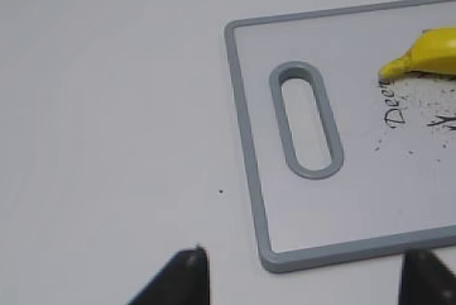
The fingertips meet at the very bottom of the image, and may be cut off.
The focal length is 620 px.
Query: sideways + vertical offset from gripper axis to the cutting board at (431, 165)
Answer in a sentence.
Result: The alignment correction needed for the cutting board at (431, 165) in the gripper's own frame is 8.8 cm right and 9.1 cm down.
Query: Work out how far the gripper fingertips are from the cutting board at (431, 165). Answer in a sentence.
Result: The distance separating the cutting board at (431, 165) from the fingertips is 30.2 cm.
